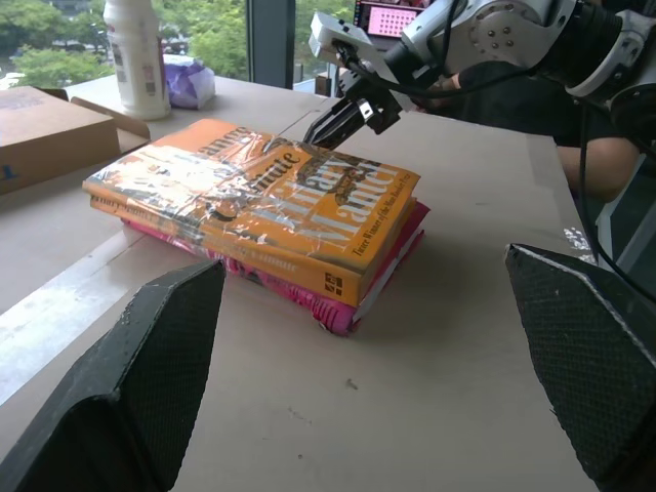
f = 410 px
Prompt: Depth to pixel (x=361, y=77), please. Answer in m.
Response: Around 0.349 meters

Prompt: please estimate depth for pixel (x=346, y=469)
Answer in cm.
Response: Around 20.0 centimeters

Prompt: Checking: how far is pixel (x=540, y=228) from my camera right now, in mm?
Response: Around 418 millimeters

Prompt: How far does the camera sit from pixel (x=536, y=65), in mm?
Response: Around 323 millimeters

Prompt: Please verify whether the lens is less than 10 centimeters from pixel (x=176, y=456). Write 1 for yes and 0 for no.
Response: 1

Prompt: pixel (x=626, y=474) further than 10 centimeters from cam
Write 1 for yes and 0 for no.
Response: 0

